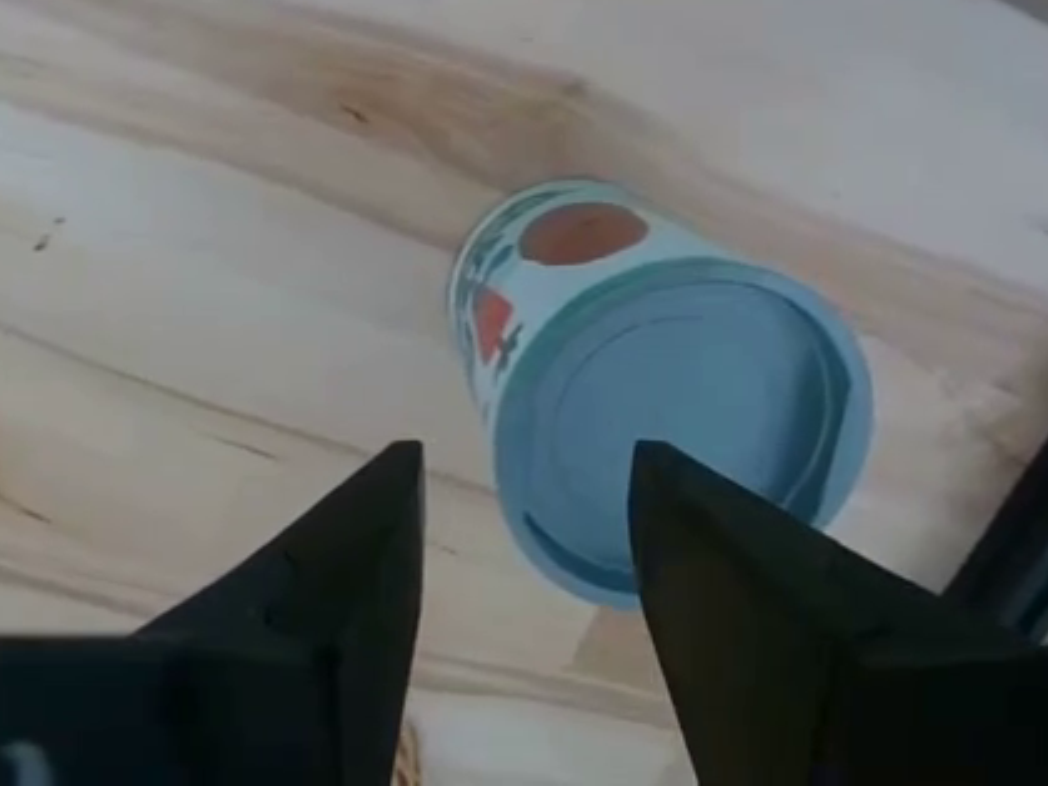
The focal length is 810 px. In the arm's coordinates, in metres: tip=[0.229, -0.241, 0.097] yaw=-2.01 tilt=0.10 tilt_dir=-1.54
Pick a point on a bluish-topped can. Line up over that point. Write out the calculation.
Bluish-topped can: pixel (634, 336)
Where the gripper would land: (510, 410)
Offset right in the image ≈ 0.019 m
Offset up in the image ≈ 0.012 m
Image right, in the arm's axes = (cos(yaw), sin(yaw)) = (cos(-2.01), sin(-2.01)) = (-0.425, -0.905)
Image up, in the arm's axes = (-sin(yaw), cos(yaw)) = (0.905, -0.425)
Move = offset right × image right + offset up × image up = 0.019 × (-0.425, -0.905) + 0.012 × (0.905, -0.425) = (0.003, -0.022) m
New position = tip + move = (0.229, -0.241) + (0.003, -0.022) = (0.232, -0.263) m
Distance to move = √(0.003² + (-0.022)²) = 0.022 m
Lined up before the move (within 0.02 m)? 0.022 ≥ 0.02, so no
